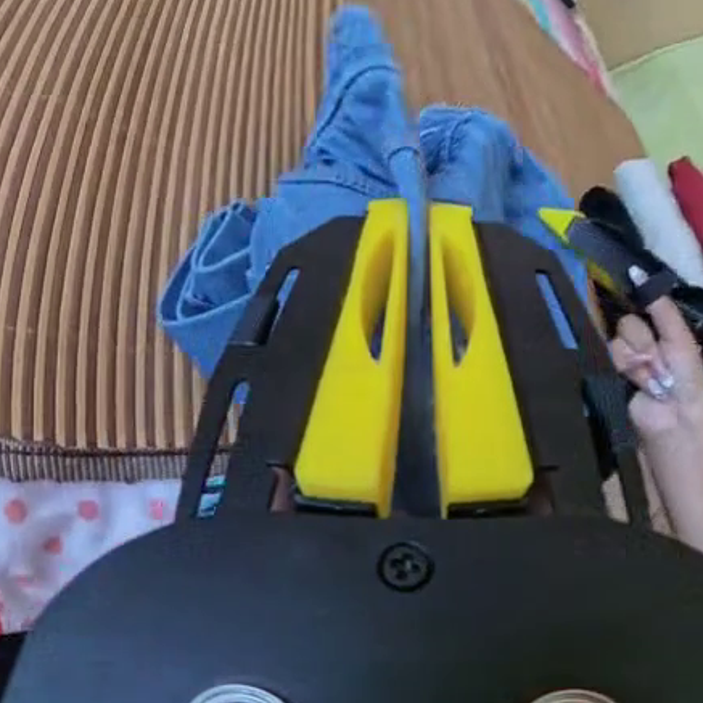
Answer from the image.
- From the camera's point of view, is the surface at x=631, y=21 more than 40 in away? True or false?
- true
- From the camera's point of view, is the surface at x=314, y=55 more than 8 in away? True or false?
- true
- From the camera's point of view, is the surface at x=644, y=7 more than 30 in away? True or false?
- true
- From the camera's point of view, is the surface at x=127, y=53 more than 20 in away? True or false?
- false
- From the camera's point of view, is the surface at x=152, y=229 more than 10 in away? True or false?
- false
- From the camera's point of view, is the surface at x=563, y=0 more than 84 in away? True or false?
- false
